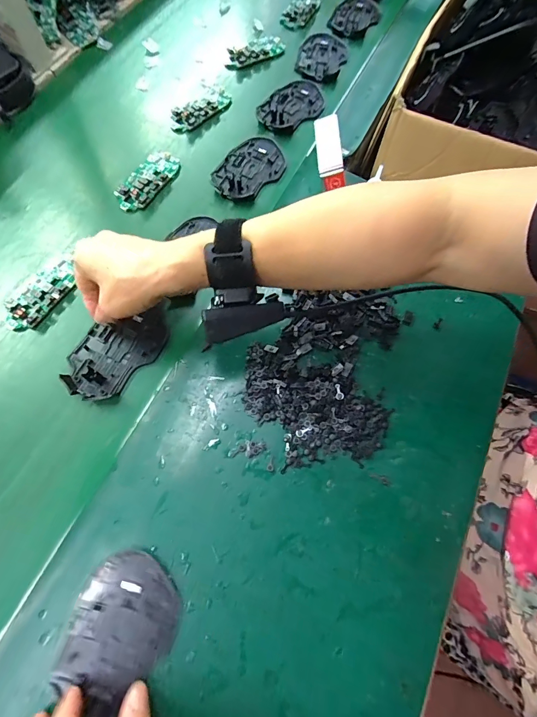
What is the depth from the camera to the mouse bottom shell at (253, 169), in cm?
45.9
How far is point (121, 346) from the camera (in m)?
0.350
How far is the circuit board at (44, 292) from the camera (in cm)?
38.4
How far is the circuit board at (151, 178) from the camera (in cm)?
45.0
